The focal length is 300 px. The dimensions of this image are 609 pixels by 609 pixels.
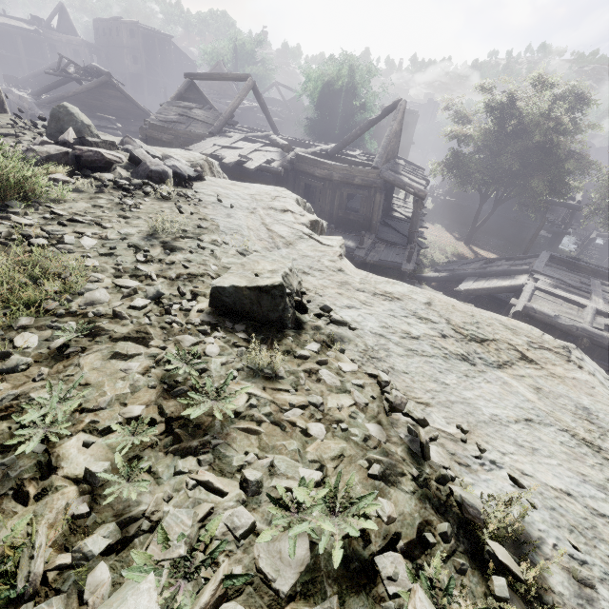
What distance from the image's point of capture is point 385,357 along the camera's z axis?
262 cm

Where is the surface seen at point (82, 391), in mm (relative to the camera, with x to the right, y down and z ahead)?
(-1157, 453, 1586)

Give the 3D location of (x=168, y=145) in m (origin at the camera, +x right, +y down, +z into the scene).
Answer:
(-7.93, -9.32, 17.81)

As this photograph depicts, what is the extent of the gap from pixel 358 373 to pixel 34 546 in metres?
1.95

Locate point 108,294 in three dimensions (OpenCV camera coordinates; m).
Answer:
(-1.54, -0.08, 2.40)

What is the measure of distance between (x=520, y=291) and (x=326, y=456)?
1575cm

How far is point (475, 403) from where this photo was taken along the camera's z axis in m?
2.29

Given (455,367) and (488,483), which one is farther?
(455,367)

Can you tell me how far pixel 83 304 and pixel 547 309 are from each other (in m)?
15.5

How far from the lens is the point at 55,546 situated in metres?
1.11

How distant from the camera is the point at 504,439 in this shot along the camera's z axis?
203cm

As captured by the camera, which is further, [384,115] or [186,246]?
[384,115]

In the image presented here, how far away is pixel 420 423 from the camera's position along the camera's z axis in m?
1.90

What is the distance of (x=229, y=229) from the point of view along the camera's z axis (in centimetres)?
436

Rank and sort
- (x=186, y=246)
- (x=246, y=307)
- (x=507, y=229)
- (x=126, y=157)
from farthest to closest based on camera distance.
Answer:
(x=507, y=229) → (x=126, y=157) → (x=186, y=246) → (x=246, y=307)

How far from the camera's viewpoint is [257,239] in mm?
4449

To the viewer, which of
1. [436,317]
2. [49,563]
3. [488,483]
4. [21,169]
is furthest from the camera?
[21,169]

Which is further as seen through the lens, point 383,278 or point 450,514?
point 383,278

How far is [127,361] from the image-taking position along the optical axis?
189cm

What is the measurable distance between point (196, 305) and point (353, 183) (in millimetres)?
14362

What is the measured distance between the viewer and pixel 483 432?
6.77 feet

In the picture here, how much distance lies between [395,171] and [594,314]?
1090 centimetres

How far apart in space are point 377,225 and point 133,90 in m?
48.0
